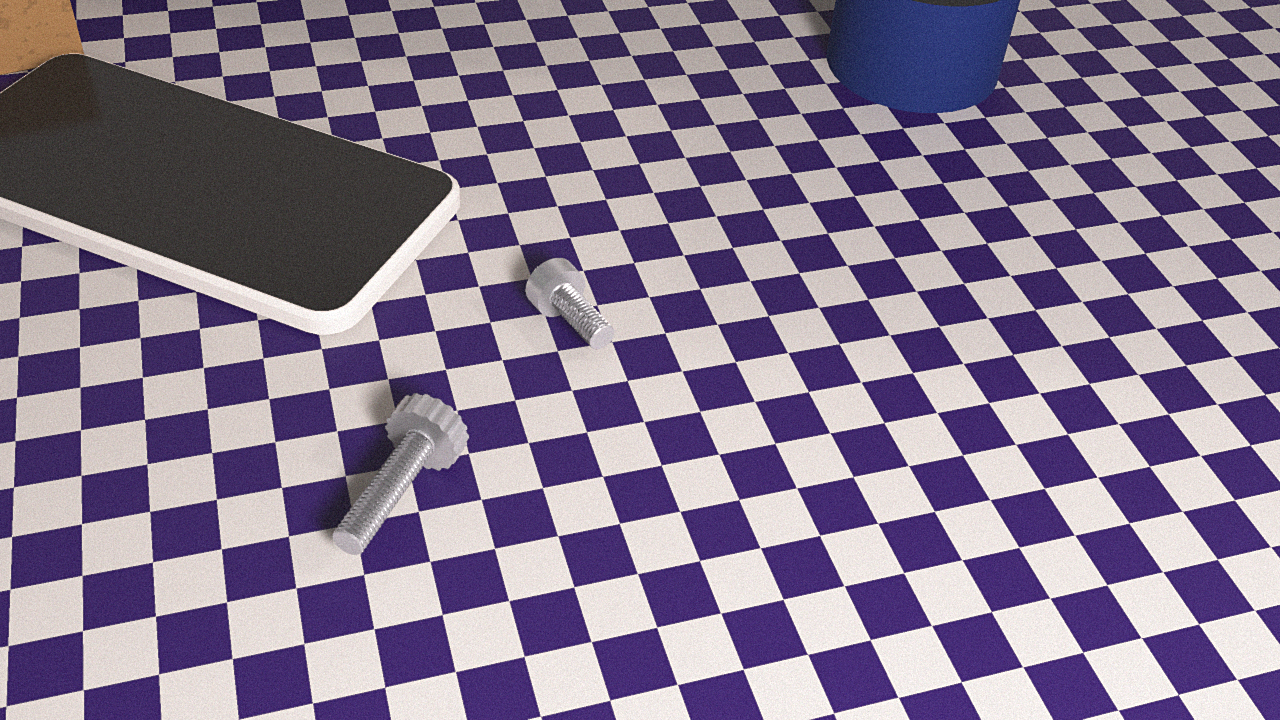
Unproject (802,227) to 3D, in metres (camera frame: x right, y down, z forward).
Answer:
(0.049, -0.040, 0.406)

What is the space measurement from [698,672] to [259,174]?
20.2cm

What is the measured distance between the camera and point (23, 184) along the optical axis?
0.387 m

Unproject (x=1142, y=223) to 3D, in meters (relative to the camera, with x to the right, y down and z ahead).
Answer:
(0.154, -0.042, 0.417)

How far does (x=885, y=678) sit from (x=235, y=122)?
256mm

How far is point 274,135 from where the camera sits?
411mm

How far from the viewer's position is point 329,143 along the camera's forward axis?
409 millimetres

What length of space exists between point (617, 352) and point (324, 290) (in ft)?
0.263

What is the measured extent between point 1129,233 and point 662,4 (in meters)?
0.187

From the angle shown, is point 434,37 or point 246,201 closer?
point 246,201

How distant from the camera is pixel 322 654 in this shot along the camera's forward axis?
0.292 m

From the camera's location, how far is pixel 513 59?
1.518 feet

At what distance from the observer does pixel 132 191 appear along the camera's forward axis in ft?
1.272

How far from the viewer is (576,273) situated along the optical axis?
366 millimetres

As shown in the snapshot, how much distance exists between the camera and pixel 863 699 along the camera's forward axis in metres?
0.291

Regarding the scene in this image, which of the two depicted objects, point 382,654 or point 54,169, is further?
point 54,169

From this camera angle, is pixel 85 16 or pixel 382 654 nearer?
pixel 382 654
